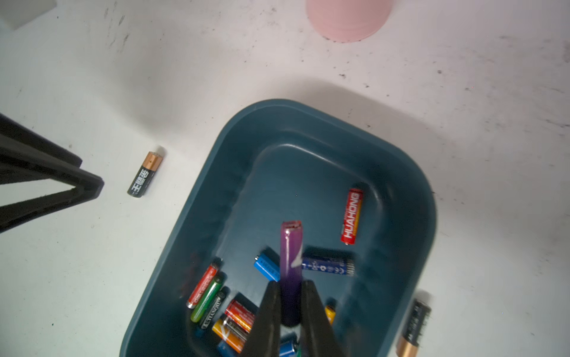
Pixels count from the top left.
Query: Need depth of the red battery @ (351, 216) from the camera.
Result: Approximately 185 millimeters.
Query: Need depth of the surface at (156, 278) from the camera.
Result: Approximately 147 millimeters.
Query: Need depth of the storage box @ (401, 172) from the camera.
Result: Approximately 147 millimeters.
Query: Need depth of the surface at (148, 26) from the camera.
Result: Approximately 241 millimeters.
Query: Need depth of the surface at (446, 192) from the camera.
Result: Approximately 190 millimeters.
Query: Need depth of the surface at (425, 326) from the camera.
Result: Approximately 178 millimeters.
